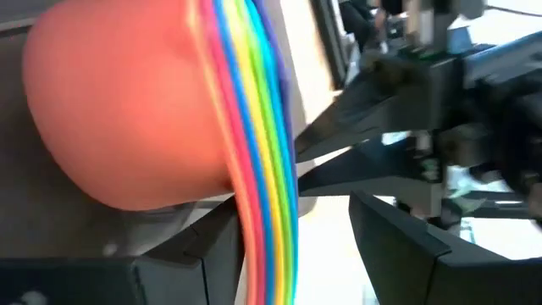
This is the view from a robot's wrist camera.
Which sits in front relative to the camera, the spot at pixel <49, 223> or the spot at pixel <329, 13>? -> When the spot at pixel <49, 223> and the spot at pixel <329, 13> are compared by distance to the camera, the closer is the spot at pixel <49, 223>.
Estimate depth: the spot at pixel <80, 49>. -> The estimated depth of the spot at pixel <80, 49> from the camera is 2.9in.
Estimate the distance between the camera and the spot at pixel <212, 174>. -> From the viewpoint of this photo, the spot at pixel <212, 174> is 3.3in away.
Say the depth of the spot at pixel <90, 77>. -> The depth at the spot at pixel <90, 77> is 2.9in.
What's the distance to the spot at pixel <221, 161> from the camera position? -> Measured from the camera, the spot at pixel <221, 161> is 3.2in away.
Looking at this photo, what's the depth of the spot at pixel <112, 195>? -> Relative to the camera, the spot at pixel <112, 195> sits at a depth of 3.5in.
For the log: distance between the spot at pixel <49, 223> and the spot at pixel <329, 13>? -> The direct distance between the spot at pixel <49, 223> and the spot at pixel <329, 13> works out to 20.7in.
